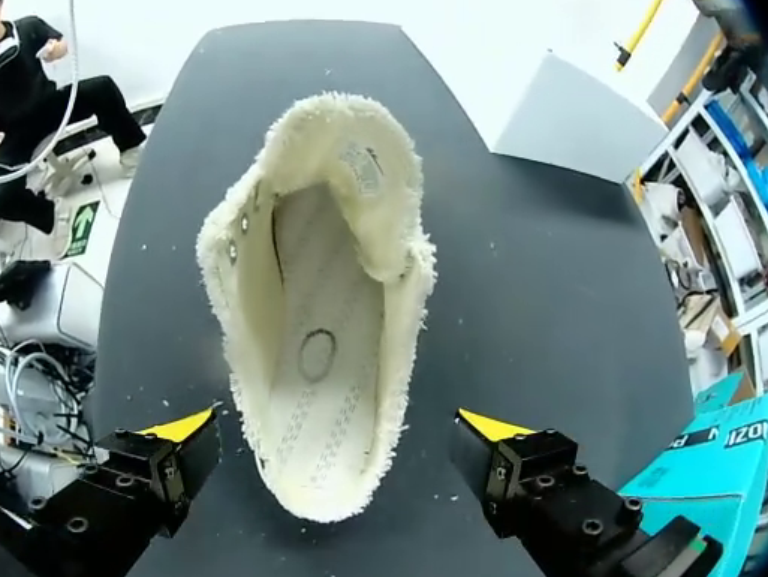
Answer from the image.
### Could a parallel gripper set to 20 centimetres close around the sneaker at pixel (324, 295)?
yep

